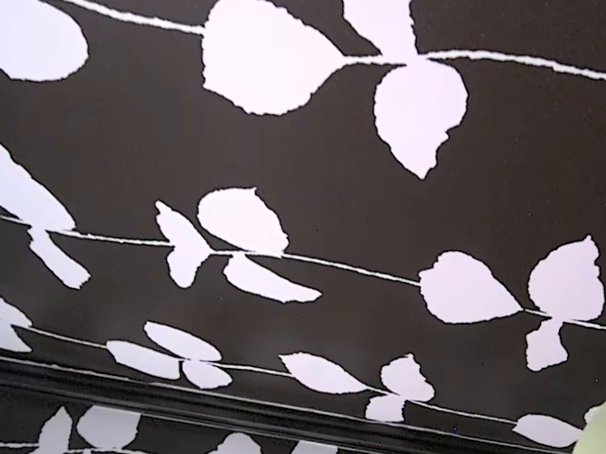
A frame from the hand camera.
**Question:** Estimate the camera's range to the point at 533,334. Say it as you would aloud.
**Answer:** Fifty-six centimetres

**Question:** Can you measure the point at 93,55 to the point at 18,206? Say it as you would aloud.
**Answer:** Twenty-two centimetres

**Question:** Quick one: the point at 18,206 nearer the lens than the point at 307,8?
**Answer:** No

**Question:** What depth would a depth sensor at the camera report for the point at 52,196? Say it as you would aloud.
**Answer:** Sixty-four centimetres

